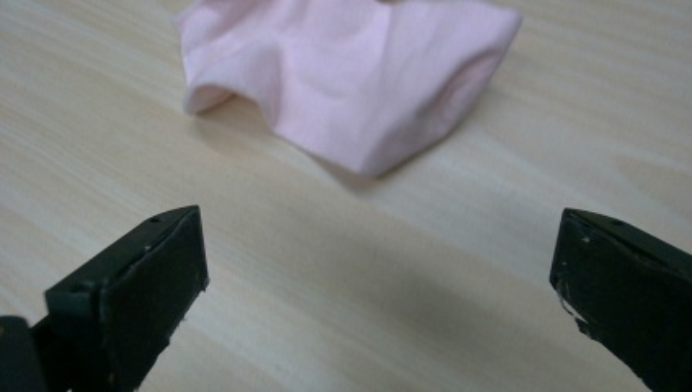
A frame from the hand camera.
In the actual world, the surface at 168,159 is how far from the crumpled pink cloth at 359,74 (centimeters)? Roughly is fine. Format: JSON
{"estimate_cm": 10}
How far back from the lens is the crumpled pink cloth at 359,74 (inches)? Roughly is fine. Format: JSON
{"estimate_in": 7}
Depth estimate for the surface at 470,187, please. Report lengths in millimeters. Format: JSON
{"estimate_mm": 152}
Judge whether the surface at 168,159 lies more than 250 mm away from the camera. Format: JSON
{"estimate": false}
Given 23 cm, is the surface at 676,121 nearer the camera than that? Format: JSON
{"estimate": true}
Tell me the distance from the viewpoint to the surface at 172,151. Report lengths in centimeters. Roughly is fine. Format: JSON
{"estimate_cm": 17}
